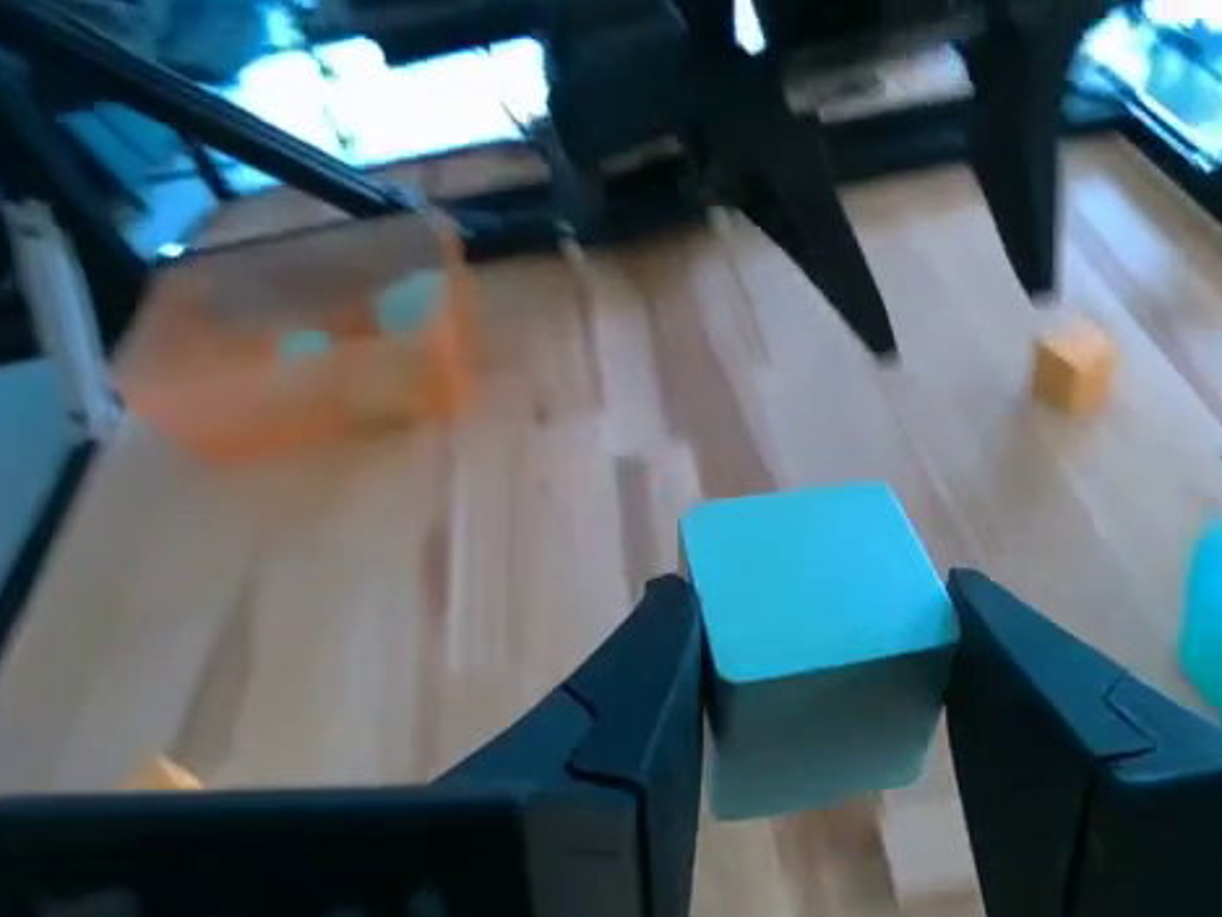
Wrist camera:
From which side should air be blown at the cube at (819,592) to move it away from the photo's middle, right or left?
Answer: left
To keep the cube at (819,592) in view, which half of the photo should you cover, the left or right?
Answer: left
